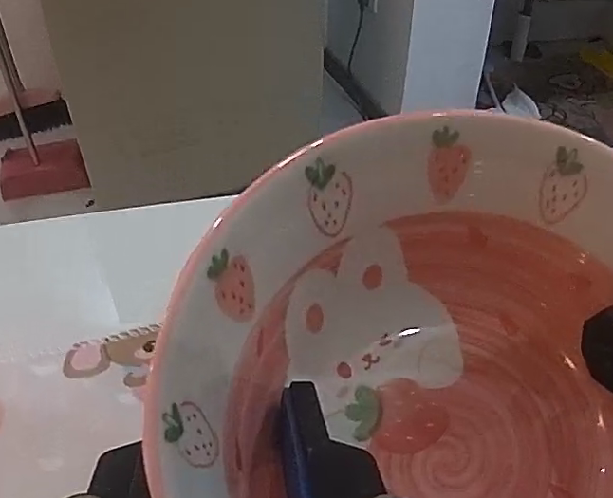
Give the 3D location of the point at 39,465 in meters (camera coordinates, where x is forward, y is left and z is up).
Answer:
(0.184, 0.094, -0.079)

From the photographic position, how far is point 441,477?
0.134 metres

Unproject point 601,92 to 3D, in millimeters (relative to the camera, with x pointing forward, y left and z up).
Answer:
(1775, -1027, 526)

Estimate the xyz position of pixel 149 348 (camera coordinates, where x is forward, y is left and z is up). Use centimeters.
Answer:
(22.3, 6.2, -4.0)

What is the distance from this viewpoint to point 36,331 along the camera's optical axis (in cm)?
22.5

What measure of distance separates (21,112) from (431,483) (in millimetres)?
1319

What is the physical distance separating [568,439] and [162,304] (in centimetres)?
16.8

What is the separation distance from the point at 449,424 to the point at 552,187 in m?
0.062

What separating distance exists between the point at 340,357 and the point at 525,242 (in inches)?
2.07

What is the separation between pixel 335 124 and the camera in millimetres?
1556

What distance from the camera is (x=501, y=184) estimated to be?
0.128 meters

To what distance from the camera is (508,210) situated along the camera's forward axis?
0.131 m

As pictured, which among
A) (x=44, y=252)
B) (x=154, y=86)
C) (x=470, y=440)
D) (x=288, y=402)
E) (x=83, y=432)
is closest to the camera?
(x=288, y=402)

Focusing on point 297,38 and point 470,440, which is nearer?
point 470,440

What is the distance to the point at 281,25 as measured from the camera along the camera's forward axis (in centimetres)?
105.0

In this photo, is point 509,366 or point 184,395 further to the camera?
point 509,366

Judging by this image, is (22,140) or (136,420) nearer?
(136,420)

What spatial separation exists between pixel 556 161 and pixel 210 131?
3.611 ft

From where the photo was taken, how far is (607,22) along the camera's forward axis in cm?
199.2

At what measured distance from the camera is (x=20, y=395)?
0.203 m

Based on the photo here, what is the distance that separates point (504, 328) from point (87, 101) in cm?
102.9

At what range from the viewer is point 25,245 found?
0.852 ft

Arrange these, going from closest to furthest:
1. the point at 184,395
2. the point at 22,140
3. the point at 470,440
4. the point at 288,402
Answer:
the point at 184,395 < the point at 288,402 < the point at 470,440 < the point at 22,140
